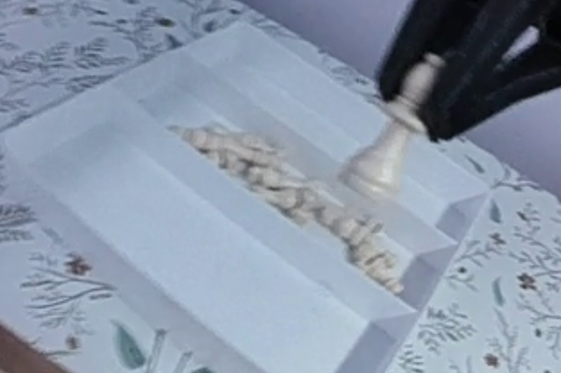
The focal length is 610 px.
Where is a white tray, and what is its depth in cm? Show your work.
Location: (255, 291)
Endpoints: (90, 89), (413, 325)
Apparent span = √((413 - 90)² + (325 - 89)²) = 400 px
True span ≈ 26.5 cm
Distance from the camera = focal length · true span / apparent span = 610 · 26.5 / 400 = 40.4 cm
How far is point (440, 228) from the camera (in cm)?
47.7
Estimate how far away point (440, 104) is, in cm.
15.4
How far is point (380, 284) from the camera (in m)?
0.407
